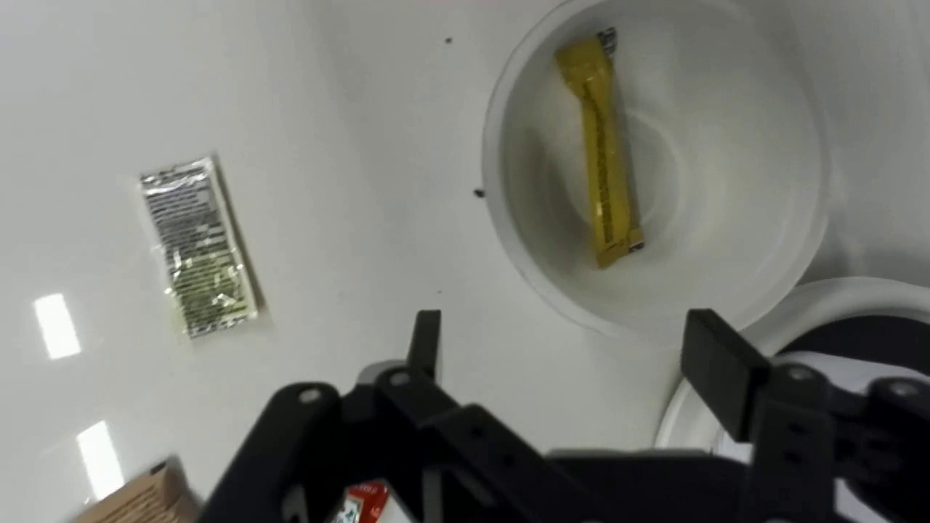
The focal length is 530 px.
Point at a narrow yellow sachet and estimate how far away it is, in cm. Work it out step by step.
Position in the image: (604, 152)
Edges: (582, 40), (617, 259)
Span in pixels = sqrt((617 - 582)^2 + (259 - 40)^2) = 222 px
Actual span ≈ 10.8 cm
Distance from the camera = focal length * actual span / span in pixels = 530 * 10.8 / 222 = 25.8 cm
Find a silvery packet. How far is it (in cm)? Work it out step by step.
Position in the image: (200, 248)
Edges: (172, 166), (225, 329)
Span in pixels = sqrt((225 - 172)^2 + (329 - 166)^2) = 171 px
Actual span ≈ 7.8 cm
Distance from the camera = focal length * actual span / span in pixels = 530 * 7.8 / 171 = 24.2 cm
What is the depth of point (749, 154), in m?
0.258
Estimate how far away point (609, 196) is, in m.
0.263
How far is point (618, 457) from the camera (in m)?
0.096
